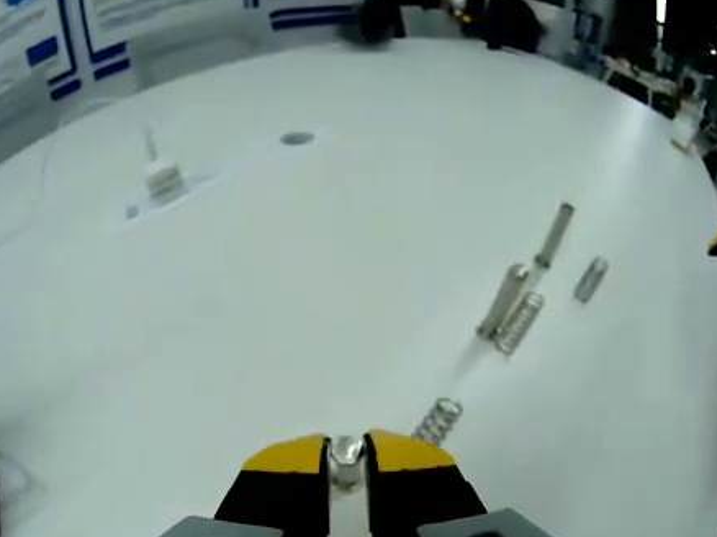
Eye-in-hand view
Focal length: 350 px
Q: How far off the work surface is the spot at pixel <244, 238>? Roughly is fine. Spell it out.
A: Zero millimetres
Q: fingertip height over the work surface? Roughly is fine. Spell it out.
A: Fifty-four millimetres
